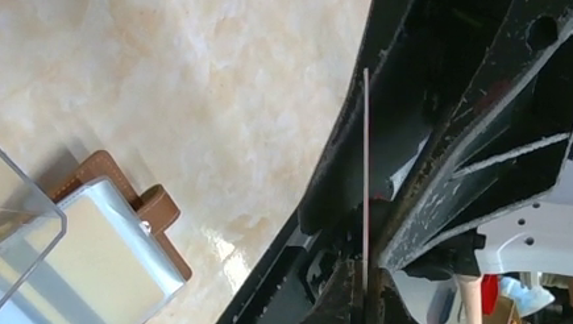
what's the real distance point (329, 149) to point (345, 13)
approximately 42.9 cm

Distance of point (329, 149) from the lens?
approximately 17.1 cm

How much distance separates the camera from point (136, 106)?
approximately 36.1 cm

How far off is point (345, 13) from whoever took this picture?
approximately 57.3 cm

